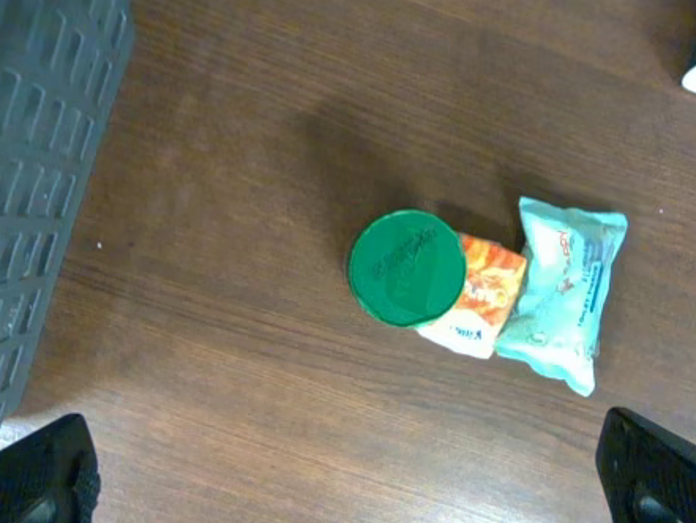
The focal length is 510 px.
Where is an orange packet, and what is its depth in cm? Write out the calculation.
Position in the image: (463, 331)
Opposite edges: (452, 350), (497, 244)
Size in the image = √((497 - 452)² + (350 - 244)²) = 115 px
True size ≈ 7.7 cm
Distance from the camera = focal length × true size / size in the image = 510 × 7.7 / 115 = 34.1 cm
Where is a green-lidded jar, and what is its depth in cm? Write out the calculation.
Position in the image: (406, 256)
Opposite edges: (366, 310), (449, 227)
Size in the image = √((449 - 366)² + (310 - 227)²) = 117 px
True size ≈ 6.5 cm
Distance from the camera = focal length × true size / size in the image = 510 × 6.5 / 117 = 28.3 cm
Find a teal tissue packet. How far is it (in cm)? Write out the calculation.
Position in the image: (546, 338)
Opposite edges: (546, 374), (574, 209)
Size in the image = √((574 - 546)² + (374 - 209)²) = 167 px
True size ≈ 11.4 cm
Distance from the camera = focal length × true size / size in the image = 510 × 11.4 / 167 = 34.8 cm
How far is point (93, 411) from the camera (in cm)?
36.0
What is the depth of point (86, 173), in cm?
34.7
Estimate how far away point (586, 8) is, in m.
0.371
